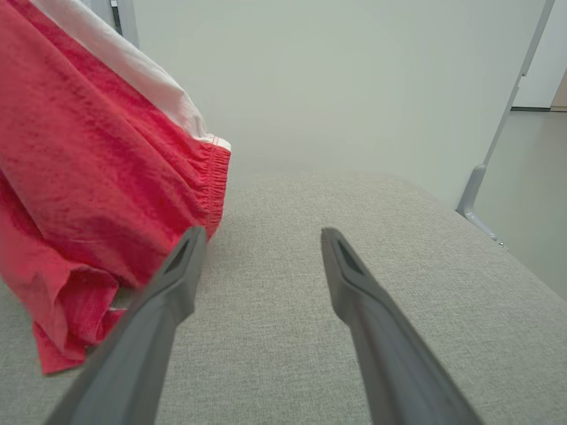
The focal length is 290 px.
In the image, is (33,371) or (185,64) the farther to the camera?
(185,64)

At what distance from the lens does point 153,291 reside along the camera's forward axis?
76 millimetres

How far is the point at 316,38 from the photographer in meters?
0.67

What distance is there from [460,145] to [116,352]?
1029 mm

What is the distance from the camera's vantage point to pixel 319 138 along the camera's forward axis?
2.605ft

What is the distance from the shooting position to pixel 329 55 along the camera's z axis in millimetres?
692

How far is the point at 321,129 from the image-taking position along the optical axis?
30.81 inches

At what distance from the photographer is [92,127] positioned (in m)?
0.18

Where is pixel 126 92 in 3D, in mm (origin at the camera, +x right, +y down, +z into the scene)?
(-115, -88, 200)

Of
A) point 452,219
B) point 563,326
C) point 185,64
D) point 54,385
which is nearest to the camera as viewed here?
point 54,385

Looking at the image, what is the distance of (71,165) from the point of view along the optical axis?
0.570ft

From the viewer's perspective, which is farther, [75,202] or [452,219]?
[452,219]

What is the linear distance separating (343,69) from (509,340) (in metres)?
0.65

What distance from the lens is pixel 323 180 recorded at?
47.5 cm

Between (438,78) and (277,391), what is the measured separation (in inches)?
33.31

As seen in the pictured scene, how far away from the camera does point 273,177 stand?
0.47 metres

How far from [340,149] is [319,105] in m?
0.14

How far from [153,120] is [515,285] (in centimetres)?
36.7

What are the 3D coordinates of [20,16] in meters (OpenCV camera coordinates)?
(-0.157, -0.119, 0.152)

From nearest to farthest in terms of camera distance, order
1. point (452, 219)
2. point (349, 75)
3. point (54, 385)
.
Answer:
point (54, 385)
point (452, 219)
point (349, 75)

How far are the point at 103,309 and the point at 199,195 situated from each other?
10.7 cm

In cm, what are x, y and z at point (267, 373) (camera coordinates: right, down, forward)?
(-1.1, 11.0, 19.8)

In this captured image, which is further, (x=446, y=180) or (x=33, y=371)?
(x=446, y=180)
